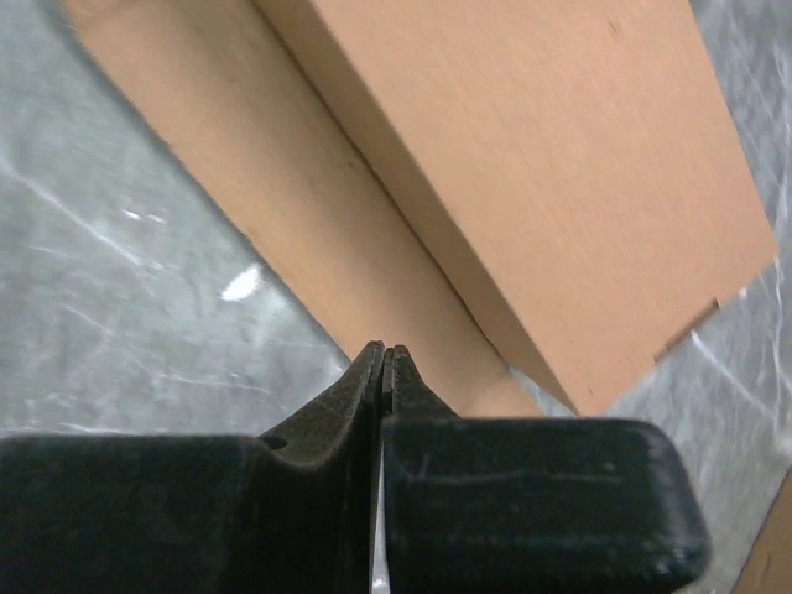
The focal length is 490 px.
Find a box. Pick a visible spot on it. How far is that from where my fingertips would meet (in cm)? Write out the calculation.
Where the fingertips would meet: at (395, 348), depth ~ 14.9 cm
Box: at (202, 67), depth ~ 14.8 cm
Forward = object depth - fingertip depth = 14.8 - 14.9 = -0.1 cm
Right of the fingertips ~ -5.9 cm
Down from the fingertips ~ -8.6 cm
Distance = sqrt(forward**2 + right**2 + down**2) = sqrt((-0.1)**2 + (-5.9)**2 + (-8.6)**2) = 10.4 cm
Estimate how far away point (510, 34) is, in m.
0.121
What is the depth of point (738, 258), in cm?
16.1
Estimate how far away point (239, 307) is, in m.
0.168
